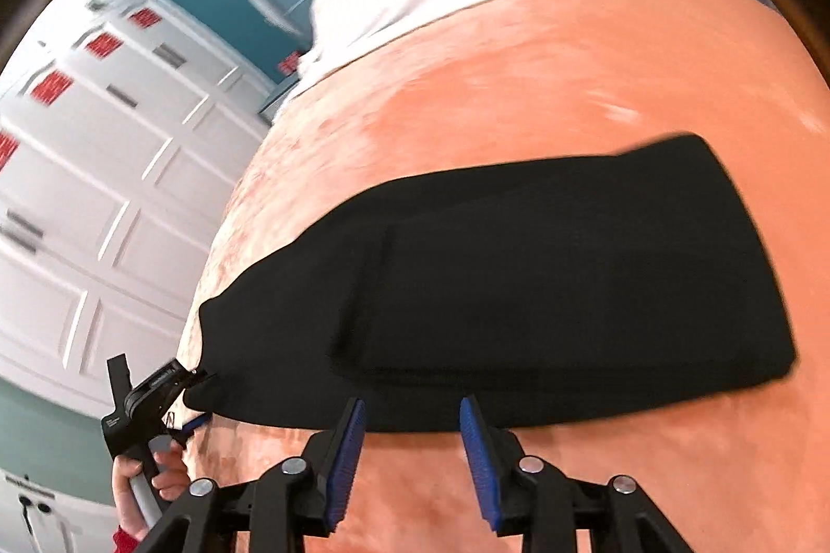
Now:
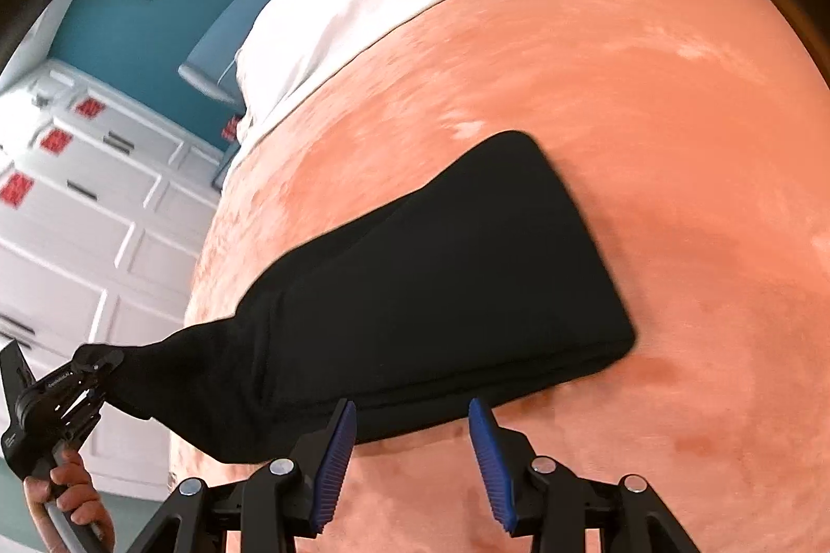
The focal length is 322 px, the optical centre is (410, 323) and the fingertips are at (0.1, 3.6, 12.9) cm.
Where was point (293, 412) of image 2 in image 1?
[369, 379]
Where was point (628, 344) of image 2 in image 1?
[786, 365]
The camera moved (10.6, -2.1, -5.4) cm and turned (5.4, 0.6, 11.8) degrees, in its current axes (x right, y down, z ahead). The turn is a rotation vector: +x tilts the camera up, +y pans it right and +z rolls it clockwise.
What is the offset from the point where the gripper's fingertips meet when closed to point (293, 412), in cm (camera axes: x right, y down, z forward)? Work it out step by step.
In image 1: (369, 379)
Lens distortion: too large to triangulate
Depth: about 28.1 cm
Right of the camera: about -11.1 cm
Down from the camera: about 8.4 cm
Offset = (right, down, depth) - fingertips = (-11.1, 8.4, 28.1) - (0.1, 3.6, 12.9) = (-11.2, 4.8, 15.2) cm
Between the fingers? no
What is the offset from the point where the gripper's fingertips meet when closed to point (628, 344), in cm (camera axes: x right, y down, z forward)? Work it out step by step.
In image 1: (786, 365)
Lens distortion: too large to triangulate
Depth: about 15.0 cm
Right of the camera: about 12.2 cm
Down from the camera: about 1.1 cm
Offset = (right, down, depth) - fingertips = (12.2, 1.1, 15.0) - (0.1, 3.6, 12.9) = (12.1, -2.5, 2.1) cm
Between the fingers? no
